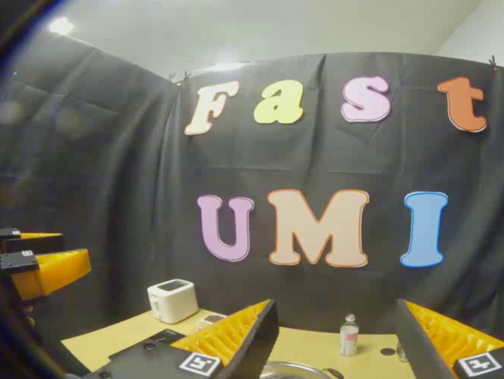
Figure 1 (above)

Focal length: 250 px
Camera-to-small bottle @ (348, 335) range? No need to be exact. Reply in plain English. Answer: I'd estimate 0.58 meters.
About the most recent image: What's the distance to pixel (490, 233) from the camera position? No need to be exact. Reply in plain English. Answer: Its depth is about 0.51 meters.
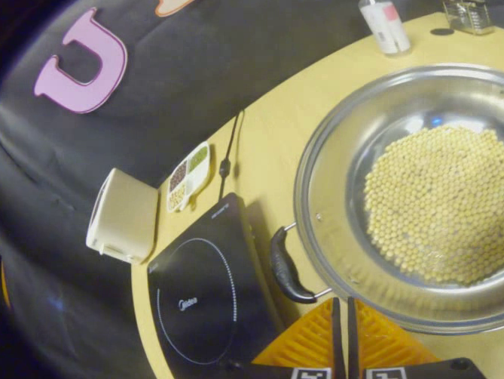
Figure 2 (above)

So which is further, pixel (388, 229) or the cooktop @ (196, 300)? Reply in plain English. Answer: It's the cooktop @ (196, 300).
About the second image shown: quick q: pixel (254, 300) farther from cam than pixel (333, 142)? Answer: No
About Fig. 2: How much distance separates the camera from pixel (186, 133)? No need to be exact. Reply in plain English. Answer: Close to 0.58 meters.
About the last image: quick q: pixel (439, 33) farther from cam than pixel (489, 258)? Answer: Yes
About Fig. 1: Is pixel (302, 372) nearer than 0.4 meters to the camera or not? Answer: No
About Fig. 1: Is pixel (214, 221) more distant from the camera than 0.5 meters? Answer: Yes
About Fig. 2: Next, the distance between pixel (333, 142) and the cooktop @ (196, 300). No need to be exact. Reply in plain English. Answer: I'd say 0.27 meters.
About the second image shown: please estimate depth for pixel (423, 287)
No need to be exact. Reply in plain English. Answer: The camera is 0.14 meters from pixel (423, 287).
